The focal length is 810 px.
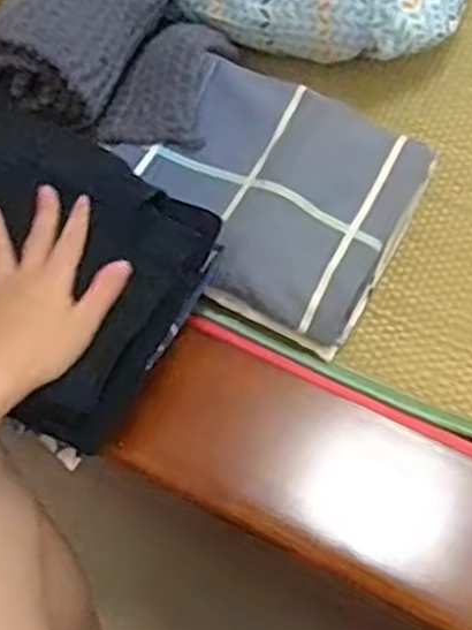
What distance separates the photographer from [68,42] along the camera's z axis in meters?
0.652

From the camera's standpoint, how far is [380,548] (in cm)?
59.0

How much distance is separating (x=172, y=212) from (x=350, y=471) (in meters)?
0.234

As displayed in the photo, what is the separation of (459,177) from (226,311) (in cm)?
25.5

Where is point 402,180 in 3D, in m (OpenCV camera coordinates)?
(0.138, -0.112, 0.669)

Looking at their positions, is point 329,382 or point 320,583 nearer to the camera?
point 329,382

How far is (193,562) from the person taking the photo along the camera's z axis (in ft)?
3.343

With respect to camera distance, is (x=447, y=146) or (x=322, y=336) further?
(x=447, y=146)

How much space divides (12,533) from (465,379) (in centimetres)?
36.0

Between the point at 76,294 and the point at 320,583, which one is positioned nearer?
the point at 76,294

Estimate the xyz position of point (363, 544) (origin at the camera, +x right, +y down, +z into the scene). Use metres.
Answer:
(0.093, 0.168, 0.591)

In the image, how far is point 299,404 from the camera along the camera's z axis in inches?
24.29

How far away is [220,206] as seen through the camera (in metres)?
0.657

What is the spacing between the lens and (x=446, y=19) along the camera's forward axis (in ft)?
2.302

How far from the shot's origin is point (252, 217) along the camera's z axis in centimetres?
64.6

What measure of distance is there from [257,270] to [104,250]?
0.127m

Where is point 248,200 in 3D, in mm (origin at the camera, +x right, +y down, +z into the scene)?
(10, -92, 652)

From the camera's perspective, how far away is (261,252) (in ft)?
2.071

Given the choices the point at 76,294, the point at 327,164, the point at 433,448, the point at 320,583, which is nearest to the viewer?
the point at 76,294

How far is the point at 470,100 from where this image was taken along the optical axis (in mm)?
747

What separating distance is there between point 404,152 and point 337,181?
0.061 metres

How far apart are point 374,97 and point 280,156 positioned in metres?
0.138

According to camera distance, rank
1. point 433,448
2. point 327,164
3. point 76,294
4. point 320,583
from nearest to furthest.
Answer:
point 76,294
point 433,448
point 327,164
point 320,583
